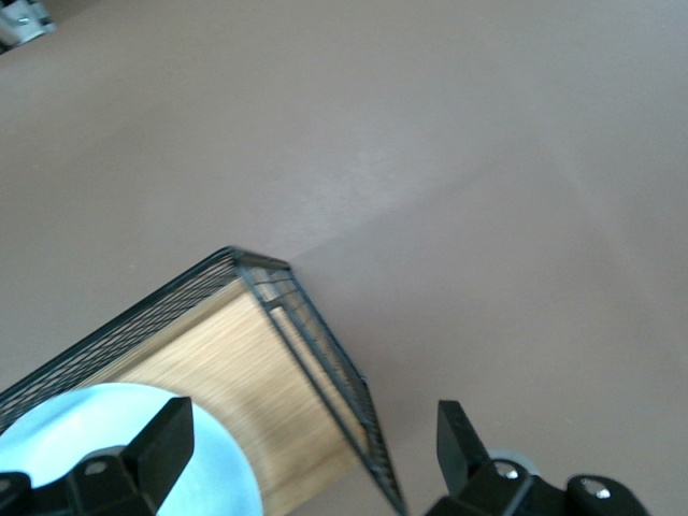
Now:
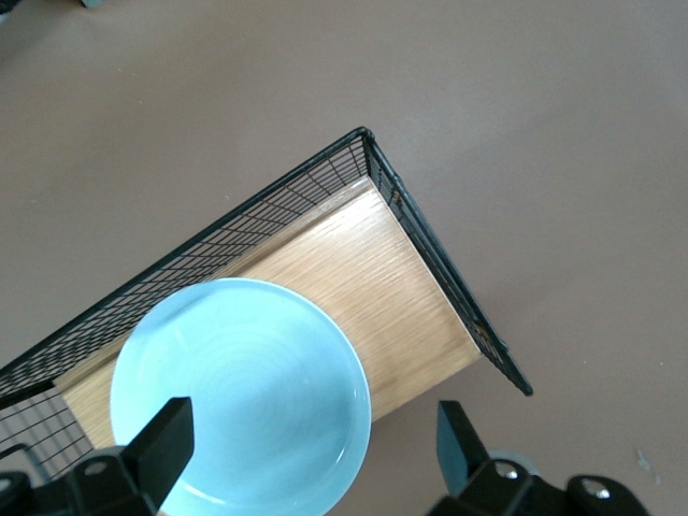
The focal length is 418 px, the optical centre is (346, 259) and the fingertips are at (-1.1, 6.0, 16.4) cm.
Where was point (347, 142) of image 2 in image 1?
[216, 261]
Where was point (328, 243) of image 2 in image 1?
[218, 338]
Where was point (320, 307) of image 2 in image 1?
[208, 408]
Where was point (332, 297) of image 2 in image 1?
[225, 394]
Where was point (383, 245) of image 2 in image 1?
[273, 340]
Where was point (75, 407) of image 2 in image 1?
out of view
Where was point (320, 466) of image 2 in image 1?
out of view
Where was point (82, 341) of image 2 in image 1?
out of view
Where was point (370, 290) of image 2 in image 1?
[263, 386]
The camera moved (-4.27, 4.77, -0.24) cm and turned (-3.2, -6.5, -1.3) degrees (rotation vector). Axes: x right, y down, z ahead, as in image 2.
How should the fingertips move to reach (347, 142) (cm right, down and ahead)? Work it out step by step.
Same point in image 1: (216, 261)
Lens distortion: small
Corrected for the turn = (216, 261) rotated by (3.2, 6.5, 1.3) degrees = (267, 236)
Shift in y = 236 - 142 = 94 px
Pixels from centre = 236 - 259 = -23 px
Depth = (focal length * move down - pixels from centre * move ahead) / shift = (418 * 4.77 - (-23) * (-0.24)) / 94 = (1993.86 - 5.52) / 94 = 1988.34 / 94 = 21.2 cm
Right of the camera = (x - centre x) * depth / focal length = (347 - 346) * 21.2 / 418 = 0.1 cm
Down from the camera = (y - centre y) * depth / focal length = (142 - 259) * 21.2 / 418 = -5.9 cm
From the fingertips = (right, down, depth) - fingertips = (0.1, -5.9, 21.2) - (-1.1, 6.0, 16.4) = (1.2, -11.9, 4.8) cm
Between the fingers? no
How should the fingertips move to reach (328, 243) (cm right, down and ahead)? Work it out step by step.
Same point in image 1: (218, 338)
Lens distortion: small
Corrected for the turn = (218, 338) rotated by (3.2, 6.5, 1.3) degrees = (268, 310)
Shift in y = 310 - 243 = 67 px
Pixels from centre = 310 - 259 = 51 px
Depth = (focal length * move down - pixels from centre * move ahead) / shift = (418 * 4.77 - 51 * (-0.24)) / 67 = (1993.86 - (-12.24)) / 67 = 2006.1 / 67 = 29.9 cm
Right of the camera = (x - centre x) * depth / focal length = (328 - 346) * 29.9 / 418 = -1.3 cm
Down from the camera = (y - centre y) * depth / focal length = (243 - 259) * 29.9 / 418 = -1.1 cm
From the fingertips = (right, down, depth) - fingertips = (-1.3, -1.1, 29.9) - (-1.1, 6.0, 16.4) = (-0.2, -7.1, 13.5) cm
Between the fingers? no
